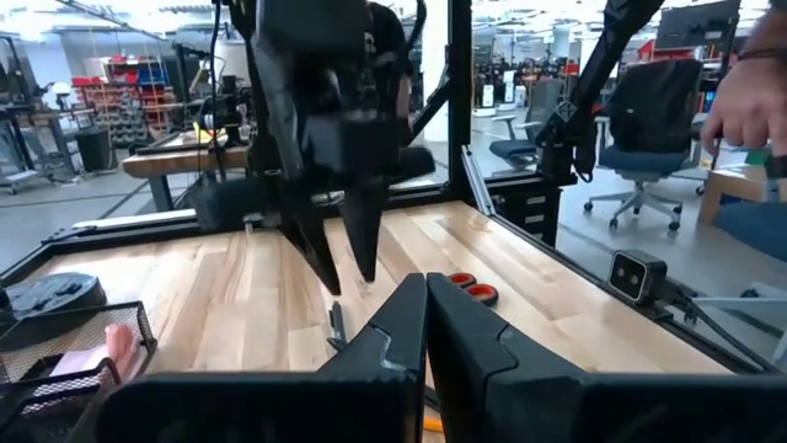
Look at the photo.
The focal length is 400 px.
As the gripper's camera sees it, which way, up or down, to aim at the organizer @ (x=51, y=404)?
Down.
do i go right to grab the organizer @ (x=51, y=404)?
No.
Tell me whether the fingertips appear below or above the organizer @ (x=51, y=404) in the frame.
Above.
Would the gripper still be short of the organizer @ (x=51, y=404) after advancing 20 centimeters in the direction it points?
No.
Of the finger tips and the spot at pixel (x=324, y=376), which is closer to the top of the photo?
The finger tips.
